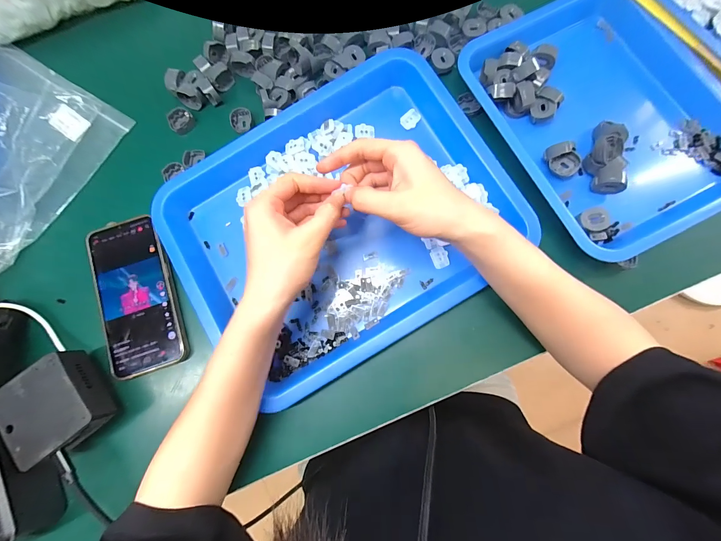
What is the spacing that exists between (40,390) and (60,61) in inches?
18.45

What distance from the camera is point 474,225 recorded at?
0.784 feet

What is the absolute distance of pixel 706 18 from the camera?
0.362 metres

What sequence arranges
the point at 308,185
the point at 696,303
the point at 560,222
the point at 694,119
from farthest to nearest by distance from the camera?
the point at 696,303 → the point at 694,119 → the point at 560,222 → the point at 308,185

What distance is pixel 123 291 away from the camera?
0.335 metres

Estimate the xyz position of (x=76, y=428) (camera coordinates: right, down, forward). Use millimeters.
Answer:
(-250, 139, 278)

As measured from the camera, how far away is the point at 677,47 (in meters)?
0.346

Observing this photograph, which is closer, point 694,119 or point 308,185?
point 308,185

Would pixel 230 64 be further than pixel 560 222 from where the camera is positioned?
Yes

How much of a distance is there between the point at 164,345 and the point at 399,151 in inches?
11.66

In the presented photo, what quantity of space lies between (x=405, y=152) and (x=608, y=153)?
237 millimetres

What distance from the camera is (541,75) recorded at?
34.6cm

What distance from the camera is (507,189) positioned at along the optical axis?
31.6cm

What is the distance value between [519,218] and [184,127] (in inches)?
15.51

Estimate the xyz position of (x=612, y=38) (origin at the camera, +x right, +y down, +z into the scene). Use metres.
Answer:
(0.297, -0.273, 0.373)

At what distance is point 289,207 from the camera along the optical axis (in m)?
0.275

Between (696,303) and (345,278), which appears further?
(696,303)

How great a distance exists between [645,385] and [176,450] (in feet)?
1.172

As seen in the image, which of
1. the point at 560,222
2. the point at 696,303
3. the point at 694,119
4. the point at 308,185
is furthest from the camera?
the point at 696,303

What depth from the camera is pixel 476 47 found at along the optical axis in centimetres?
35.6

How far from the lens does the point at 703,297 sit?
1034mm

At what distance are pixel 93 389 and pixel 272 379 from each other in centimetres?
16.8

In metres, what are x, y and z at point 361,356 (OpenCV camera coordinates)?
(0.001, 0.081, 0.297)
